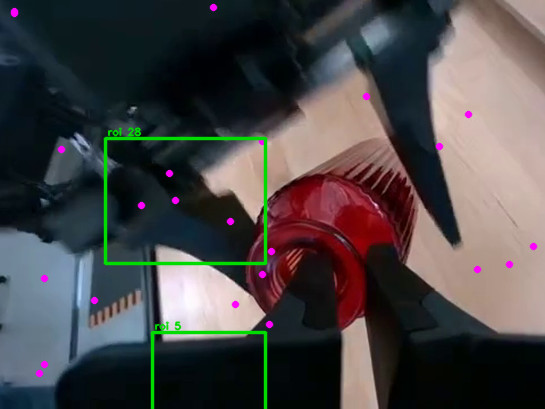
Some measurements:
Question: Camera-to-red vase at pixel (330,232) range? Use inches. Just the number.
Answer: 3.9

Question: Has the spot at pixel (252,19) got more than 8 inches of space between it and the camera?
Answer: no

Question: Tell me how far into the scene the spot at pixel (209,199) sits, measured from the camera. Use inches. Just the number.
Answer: 6.3

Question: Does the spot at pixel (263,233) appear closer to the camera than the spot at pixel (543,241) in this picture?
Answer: yes

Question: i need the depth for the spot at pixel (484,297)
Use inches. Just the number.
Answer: 10.0

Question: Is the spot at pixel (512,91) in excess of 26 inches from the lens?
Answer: no

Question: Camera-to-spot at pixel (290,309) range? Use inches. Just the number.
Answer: 2.7

